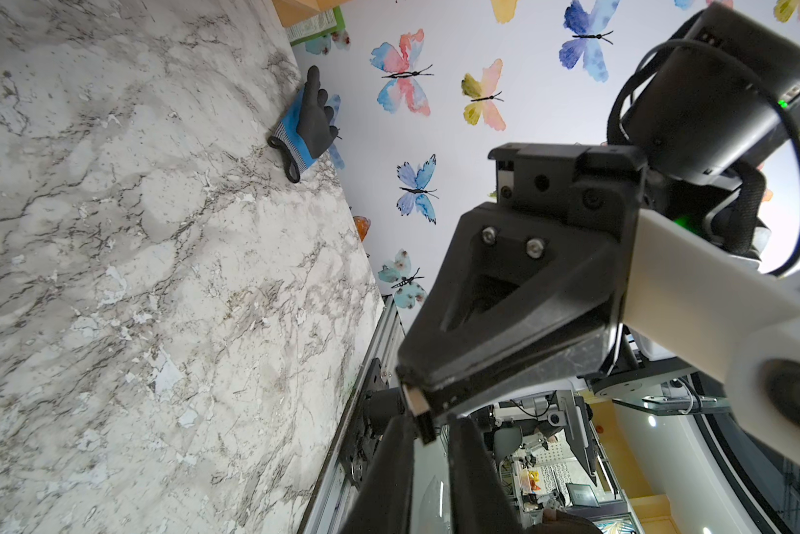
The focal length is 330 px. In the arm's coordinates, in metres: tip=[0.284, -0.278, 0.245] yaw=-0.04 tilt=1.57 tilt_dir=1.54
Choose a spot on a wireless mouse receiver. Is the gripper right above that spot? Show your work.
Wireless mouse receiver: at (412, 400)
Going straight down, the gripper lands at: (431, 432)
Gap right in the image ≈ -0.018 m
Gap up in the image ≈ -0.005 m (measured in the arm's xy plane; from this camera angle, the point appears above the landing spot)
Image right, in the arm's axes = (cos(yaw), sin(yaw)) = (cos(-0.04), sin(-0.04)) = (0.999, -0.040)
Image up, in the arm's axes = (-sin(yaw), cos(yaw)) = (0.040, 0.999)
Move = gap right · image right + gap up · image up = -0.018 · (0.999, -0.040) + (-0.005) · (0.040, 0.999) = (-0.018, -0.004) m
New position = tip + move = (0.284, -0.278) + (-0.018, -0.004) = (0.266, -0.282) m
Length of the move = √((-0.018)² + (-0.004)²) = 0.018 m
Lined up (within 0.02 m)? 0.018 < 0.02, so yes
